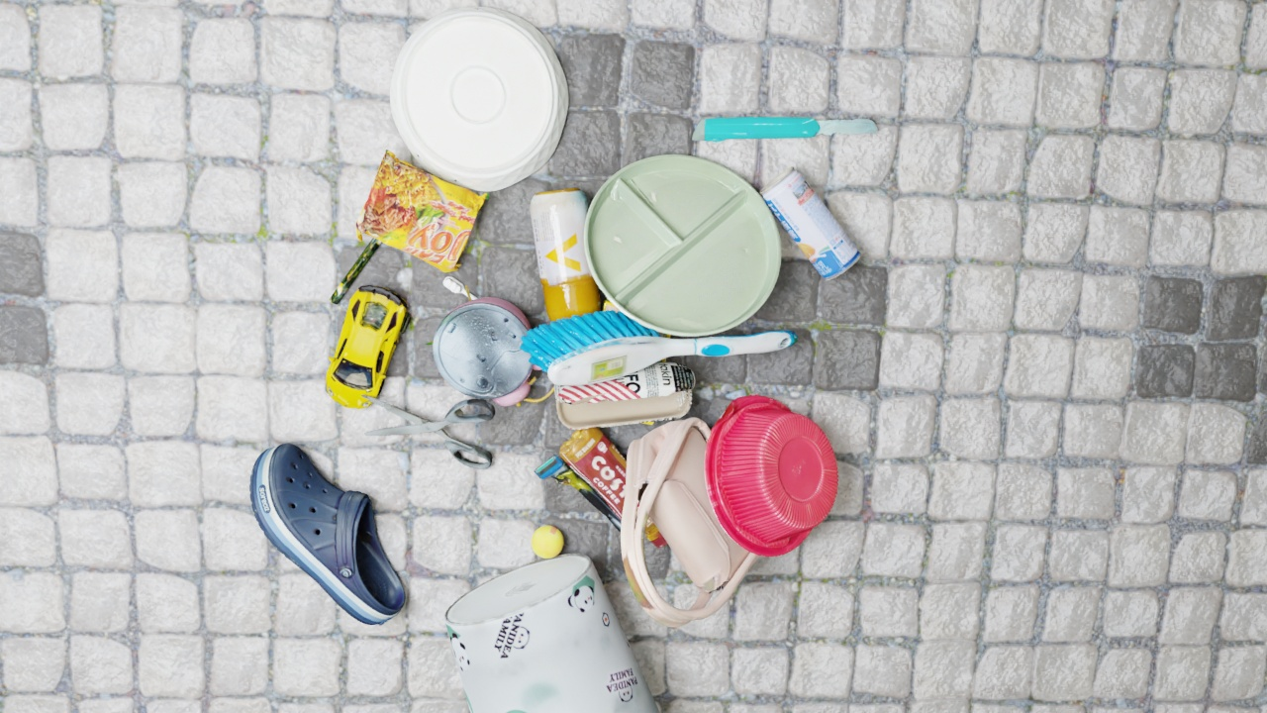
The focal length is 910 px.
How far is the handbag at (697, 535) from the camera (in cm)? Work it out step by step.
Edges: (645, 433), (713, 614)
Physical size ≈ 22.0 cm
Apparent size = √((713 − 645)² + (614 − 433)²) = 193 px
Distance from the camera = focal length × physical size / apparent size = 910 × 22.0 / 193 = 103.7 cm
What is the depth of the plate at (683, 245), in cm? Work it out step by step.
Edges: (585, 247), (781, 248)
Physical size ≈ 22.6 cm
Apparent size = √((781 − 585)² + (248 − 247)²) = 196 px
Distance from the camera = focal length × physical size / apparent size = 910 × 22.6 / 196 = 104.9 cm
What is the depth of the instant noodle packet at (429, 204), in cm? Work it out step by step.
Edges: (370, 190), (470, 235)
Physical size ≈ 12.6 cm
Apparent size = √((470 − 370)² + (235 − 190)²) = 110 px
Distance from the camera = focal length × physical size / apparent size = 910 × 12.6 / 110 = 104.2 cm
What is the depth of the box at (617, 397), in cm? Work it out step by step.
Edges: (557, 414), (695, 383)
Physical size ≈ 16.5 cm
Apparent size = √((695 − 557)² + (414 − 383)²) = 141 px
Distance from the camera = focal length × physical size / apparent size = 910 × 16.5 / 141 = 106.5 cm
